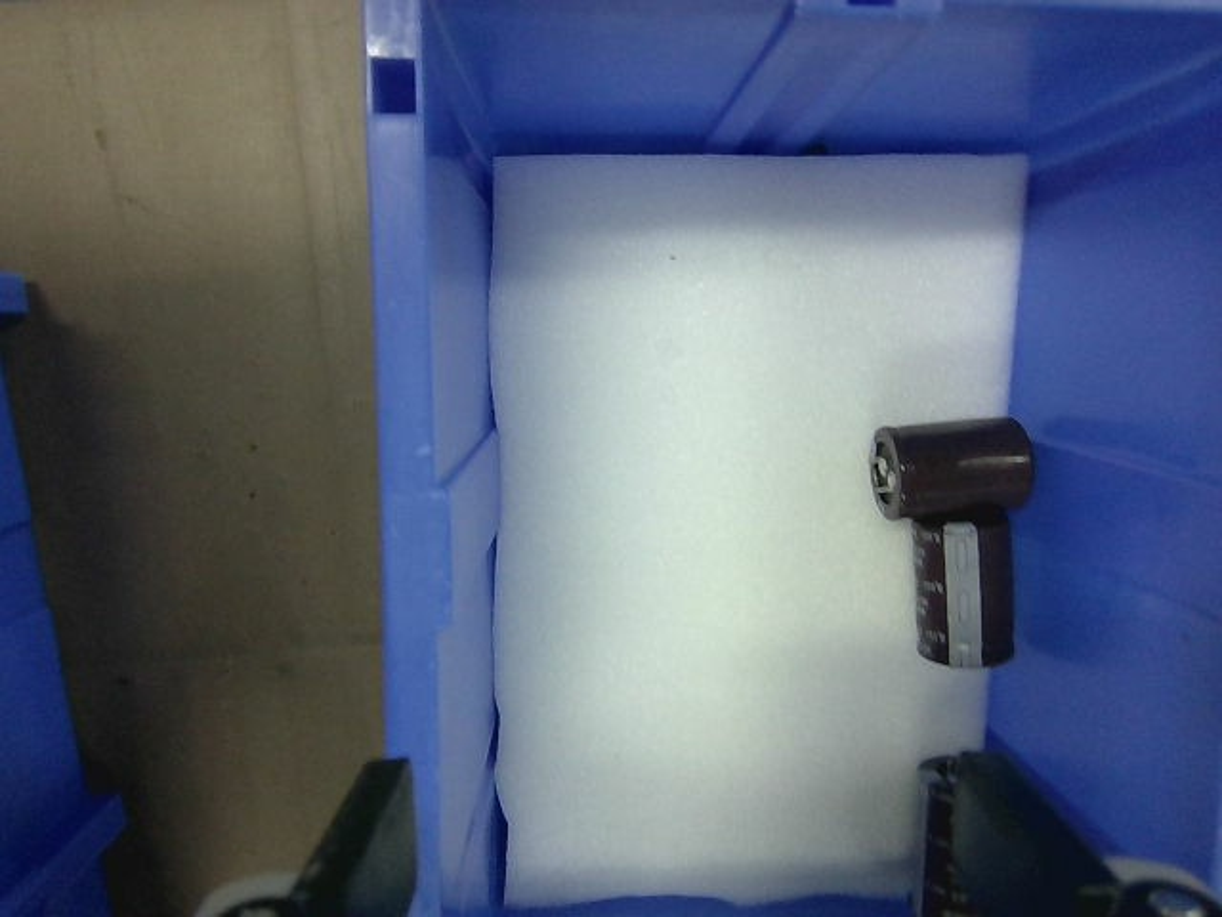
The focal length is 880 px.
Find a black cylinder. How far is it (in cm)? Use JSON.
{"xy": [936, 469], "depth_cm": 26.2}
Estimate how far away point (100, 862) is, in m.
0.322
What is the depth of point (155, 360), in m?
0.307
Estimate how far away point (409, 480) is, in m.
0.177
